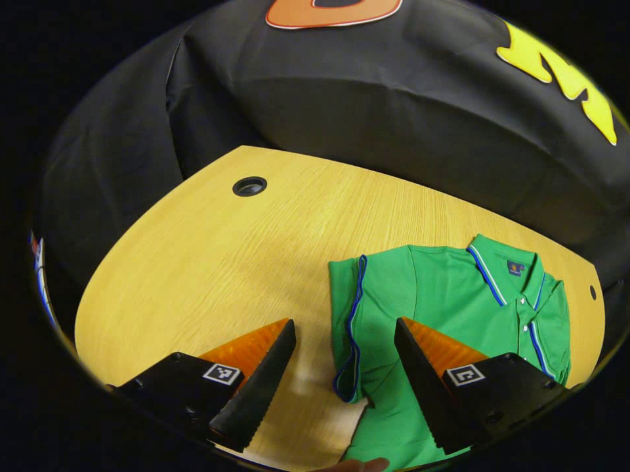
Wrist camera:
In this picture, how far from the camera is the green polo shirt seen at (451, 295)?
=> 18.1 cm
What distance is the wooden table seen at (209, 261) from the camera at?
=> 20.8 cm
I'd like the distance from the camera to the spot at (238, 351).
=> 9.8 cm
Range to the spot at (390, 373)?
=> 12.8 cm
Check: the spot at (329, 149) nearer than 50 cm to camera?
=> Yes
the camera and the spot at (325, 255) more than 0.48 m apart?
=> No
